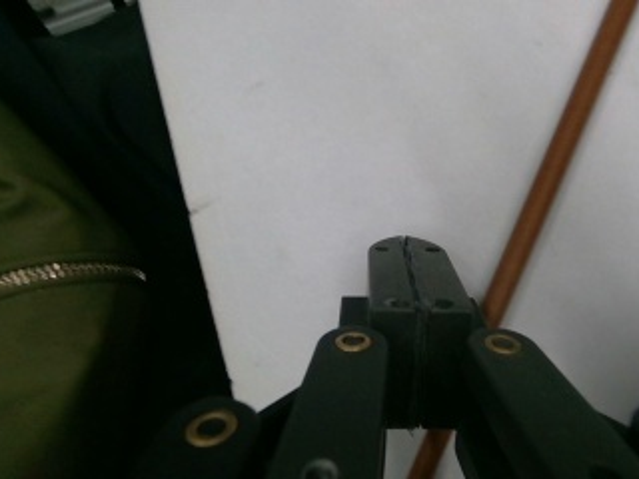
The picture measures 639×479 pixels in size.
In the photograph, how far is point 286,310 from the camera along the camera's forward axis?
114 mm

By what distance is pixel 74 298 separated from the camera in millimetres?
147

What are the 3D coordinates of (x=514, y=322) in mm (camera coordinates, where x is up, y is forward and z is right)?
(-20, 101, 47)

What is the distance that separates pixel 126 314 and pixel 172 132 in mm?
67

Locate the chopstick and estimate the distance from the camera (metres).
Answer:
(556, 150), 0.110 metres

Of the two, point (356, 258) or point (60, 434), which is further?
point (60, 434)

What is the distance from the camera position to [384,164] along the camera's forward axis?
0.120m

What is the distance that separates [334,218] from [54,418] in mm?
106

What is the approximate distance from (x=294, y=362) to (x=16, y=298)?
0.308 feet

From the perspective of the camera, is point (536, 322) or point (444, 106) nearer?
point (536, 322)

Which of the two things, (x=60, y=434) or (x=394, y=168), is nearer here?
(x=394, y=168)

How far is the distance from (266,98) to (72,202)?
8.2cm

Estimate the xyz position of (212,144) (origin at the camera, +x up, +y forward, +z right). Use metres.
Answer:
(0.028, 0.133, -0.032)

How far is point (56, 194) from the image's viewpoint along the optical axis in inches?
6.31

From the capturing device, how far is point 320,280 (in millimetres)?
114

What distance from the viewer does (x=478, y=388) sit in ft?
0.198

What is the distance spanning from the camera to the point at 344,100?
129mm

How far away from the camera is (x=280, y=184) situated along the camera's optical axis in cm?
12.5
